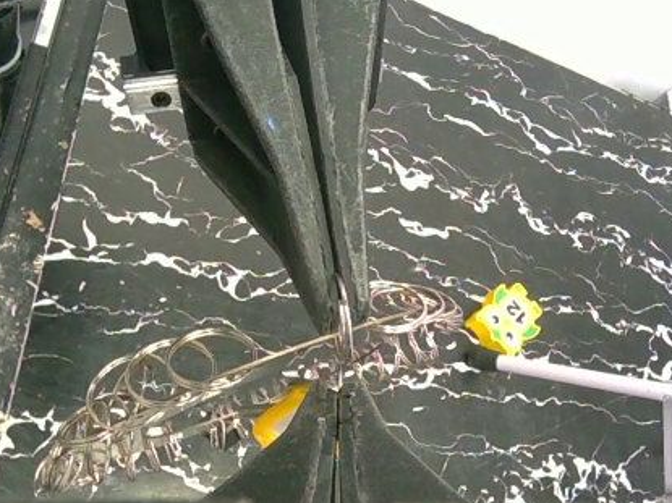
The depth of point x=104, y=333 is 42 centimeters.
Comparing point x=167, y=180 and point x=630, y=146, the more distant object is point x=630, y=146.
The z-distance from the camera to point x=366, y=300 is 15 centimeters.
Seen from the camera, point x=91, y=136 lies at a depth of 48 centimeters.
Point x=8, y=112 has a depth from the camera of 46 centimeters.
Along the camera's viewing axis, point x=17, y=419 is 38 centimeters out.
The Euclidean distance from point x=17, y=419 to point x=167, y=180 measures 20 centimeters.
